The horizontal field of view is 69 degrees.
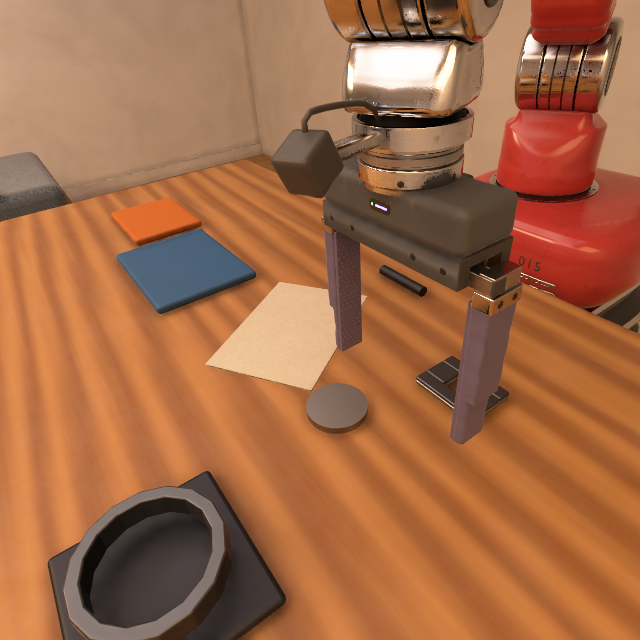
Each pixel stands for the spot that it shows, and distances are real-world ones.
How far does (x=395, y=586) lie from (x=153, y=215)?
81.6cm

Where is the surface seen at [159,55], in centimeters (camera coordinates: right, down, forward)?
(-115.3, -189.9, 332.0)

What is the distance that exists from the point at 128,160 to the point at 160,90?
56.6cm

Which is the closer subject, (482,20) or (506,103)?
(482,20)

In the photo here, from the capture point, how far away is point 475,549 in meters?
0.357

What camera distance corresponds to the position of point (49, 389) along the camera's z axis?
1.779ft

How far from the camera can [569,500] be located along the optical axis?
38.4cm

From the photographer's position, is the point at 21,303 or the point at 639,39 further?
the point at 639,39

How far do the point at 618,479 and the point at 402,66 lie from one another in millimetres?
378

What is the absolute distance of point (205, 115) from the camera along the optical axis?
3.690m

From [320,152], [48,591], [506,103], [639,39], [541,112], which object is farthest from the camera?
[506,103]

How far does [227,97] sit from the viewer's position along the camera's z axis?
372.6 cm

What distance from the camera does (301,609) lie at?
1.084ft

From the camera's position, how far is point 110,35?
10.180ft

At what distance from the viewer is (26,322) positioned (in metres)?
0.664

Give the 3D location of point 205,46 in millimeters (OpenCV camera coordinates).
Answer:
(-859, -2051, 3466)

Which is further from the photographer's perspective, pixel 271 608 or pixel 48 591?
pixel 48 591

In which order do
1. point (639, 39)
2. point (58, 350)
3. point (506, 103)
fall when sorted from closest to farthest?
point (58, 350) < point (639, 39) < point (506, 103)

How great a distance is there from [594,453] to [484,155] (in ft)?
6.939

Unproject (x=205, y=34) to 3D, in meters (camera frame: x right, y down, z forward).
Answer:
(-0.850, -2.118, 3.430)

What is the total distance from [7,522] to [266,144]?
3969 mm

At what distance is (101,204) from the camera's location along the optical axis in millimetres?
1043

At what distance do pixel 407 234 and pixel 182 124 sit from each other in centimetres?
382.7
